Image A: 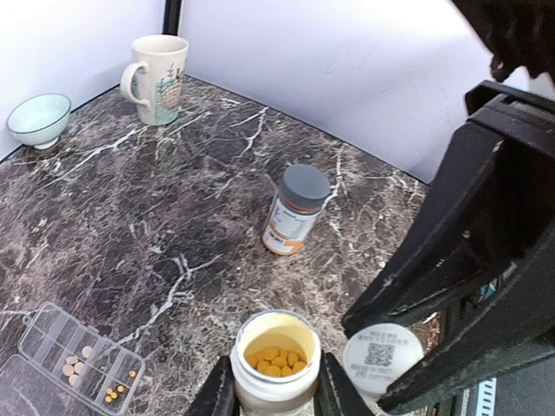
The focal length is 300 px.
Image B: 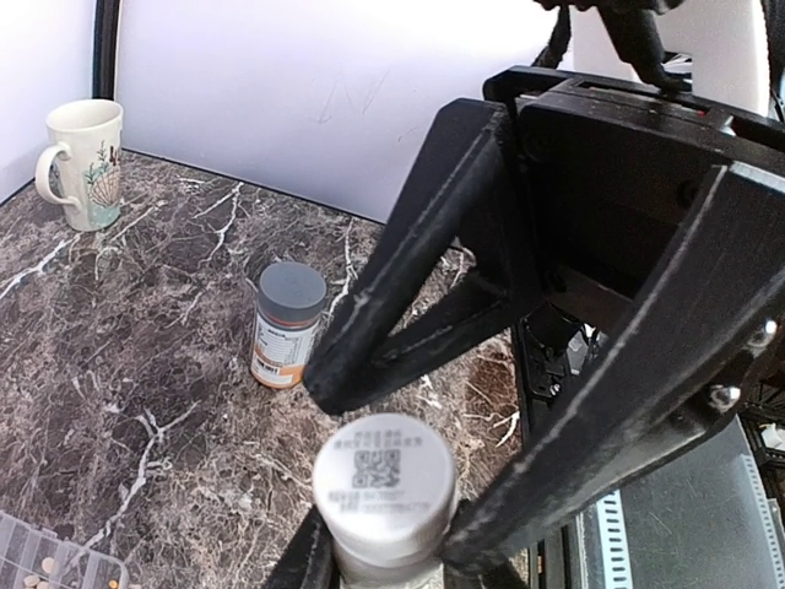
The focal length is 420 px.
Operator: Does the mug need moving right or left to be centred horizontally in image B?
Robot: right
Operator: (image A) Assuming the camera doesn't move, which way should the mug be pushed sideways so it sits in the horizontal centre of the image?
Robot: right
